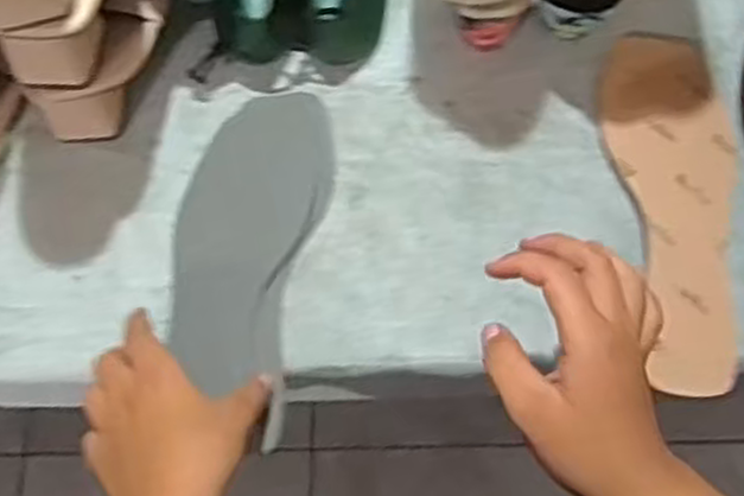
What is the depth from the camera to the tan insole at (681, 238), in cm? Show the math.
Edge pixels: (647, 35), (720, 396)
Physical span parallel to the image plane ≈ 24.7 cm
Apparent span = √((720 - 647)² + (396 - 35)²) = 368 px
Focal length ≈ 910 px
Distance = focal length · physical span / apparent span = 910 · 24.7 / 368 = 61.1 cm
